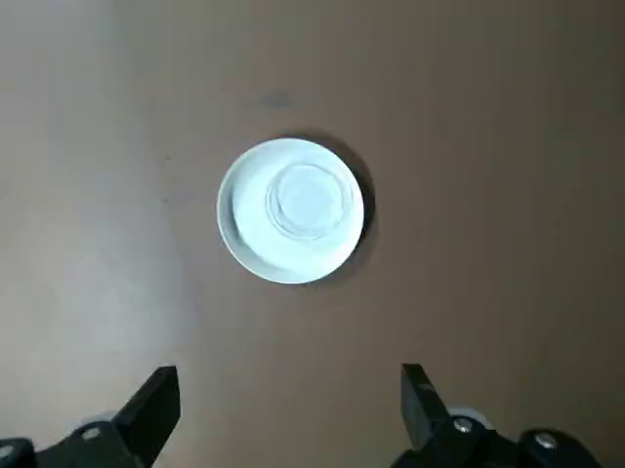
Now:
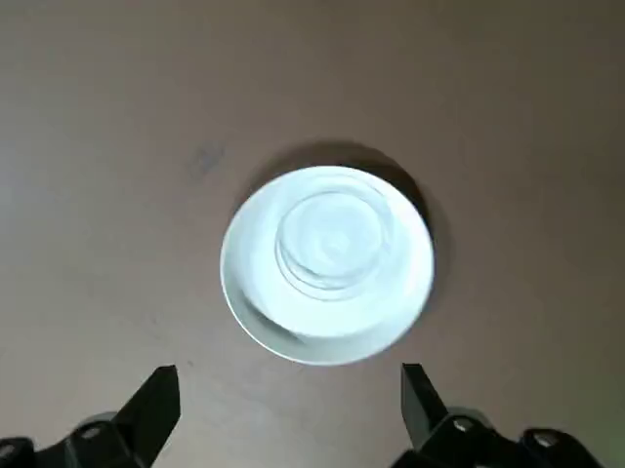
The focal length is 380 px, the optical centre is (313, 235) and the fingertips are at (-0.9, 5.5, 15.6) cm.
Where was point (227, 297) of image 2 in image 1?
[222, 184]
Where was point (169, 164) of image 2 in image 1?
[255, 86]
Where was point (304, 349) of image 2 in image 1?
[240, 252]
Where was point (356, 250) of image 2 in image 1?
[314, 217]
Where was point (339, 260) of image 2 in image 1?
[300, 215]
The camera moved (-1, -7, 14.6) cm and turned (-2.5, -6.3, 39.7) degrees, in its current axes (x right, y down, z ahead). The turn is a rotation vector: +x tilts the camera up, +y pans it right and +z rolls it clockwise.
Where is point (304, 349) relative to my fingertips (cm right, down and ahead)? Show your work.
Same point in image 1: (240, 252)
Lens distortion: small
Without the rotation = (240, 252) rotated by (2.5, 6.3, -39.7) degrees = (301, 265)
Shift in y = 265 - 349 = -84 px
Pixels from centre = 265 - 235 = 30 px
Depth = (focal length · move down - pixels from centre · move ahead) / shift = (380 · (-7) - 30 · 14.6) / (-84) = (-2660 - 438) / (-84) = -3098 / (-84) = 36.9 cm
Right of the camera = (x - centre x) · depth / focal length = (304 - 313) · 36.9 / 380 = -0.9 cm
Down from the camera = (y - centre y) · depth / focal length = (349 - 235) · 36.9 / 380 = 11.1 cm
From the fingertips = (right, down, depth) - fingertips = (-0.9, 11.1, 36.9) - (-0.9, 5.5, 15.6) = (0.0, 5.6, 21.3) cm
Between the fingers? no
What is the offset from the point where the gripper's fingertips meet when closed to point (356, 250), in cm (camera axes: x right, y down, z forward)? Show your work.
Same point in image 1: (314, 217)
Lens distortion: small
Without the rotation = (314, 217) rotated by (2.5, 6.3, -39.7) degrees = (335, 191)
Shift in y = 191 - 250 = -59 px
Pixels from centre = 191 - 235 = -44 px
Depth = (focal length · move down - pixels from centre · move ahead) / shift = (380 · (-7) - (-44) · 14.6) / (-59) = (-2660 - (-642.4)) / (-59) = -2017.6 / (-59) = 34.2 cm
Right of the camera = (x - centre x) · depth / focal length = (356 - 313) · 34.2 / 380 = 3.9 cm
Down from the camera = (y - centre y) · depth / focal length = (250 - 235) · 34.2 / 380 = 1.4 cm
From the fingertips = (right, down, depth) - fingertips = (3.9, 1.4, 34.2) - (-0.9, 5.5, 15.6) = (4.8, -4.1, 18.6) cm
Between the fingers? no
